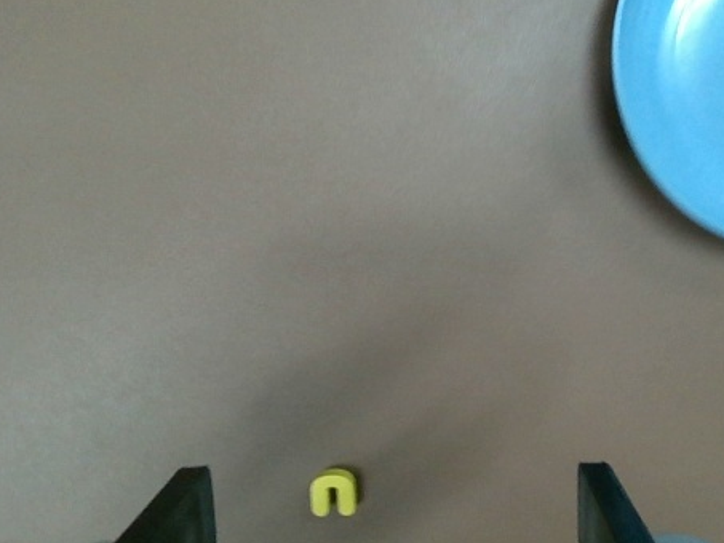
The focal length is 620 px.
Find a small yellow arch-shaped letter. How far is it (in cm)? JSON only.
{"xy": [336, 484], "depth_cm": 33.2}
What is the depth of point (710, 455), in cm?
34.6
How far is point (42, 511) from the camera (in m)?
0.342
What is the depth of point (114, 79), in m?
0.313
